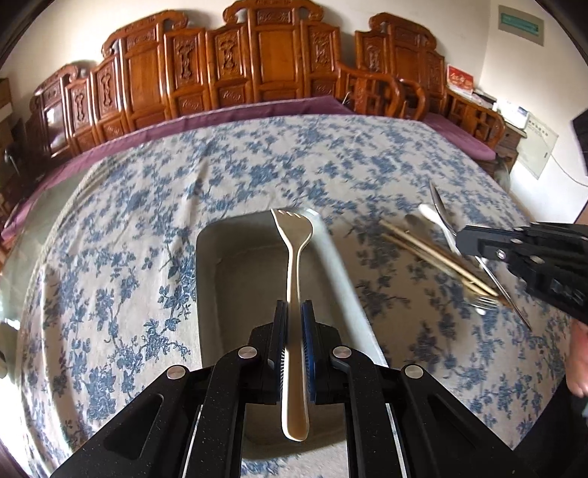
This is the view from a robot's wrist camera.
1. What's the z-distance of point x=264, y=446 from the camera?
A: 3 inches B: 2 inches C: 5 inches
C: 5 inches
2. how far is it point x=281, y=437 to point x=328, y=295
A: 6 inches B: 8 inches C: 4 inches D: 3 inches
A: 6 inches
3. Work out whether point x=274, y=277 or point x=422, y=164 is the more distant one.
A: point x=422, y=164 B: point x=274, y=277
A: point x=422, y=164
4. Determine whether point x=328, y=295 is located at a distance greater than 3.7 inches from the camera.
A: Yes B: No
A: Yes
